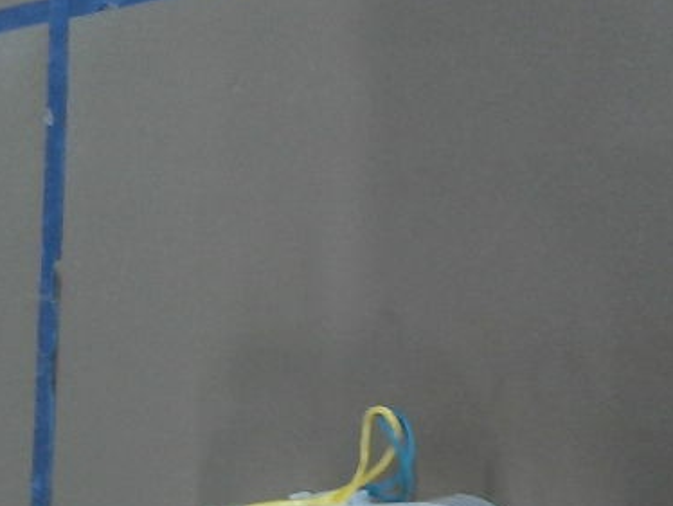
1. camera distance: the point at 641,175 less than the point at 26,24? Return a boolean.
true
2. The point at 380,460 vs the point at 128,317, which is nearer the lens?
point at 380,460
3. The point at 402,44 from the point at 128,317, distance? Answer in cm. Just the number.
14.1
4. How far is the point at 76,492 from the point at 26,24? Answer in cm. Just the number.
19.0
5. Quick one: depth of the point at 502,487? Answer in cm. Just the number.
24.9
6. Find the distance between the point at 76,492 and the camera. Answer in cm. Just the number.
31.7
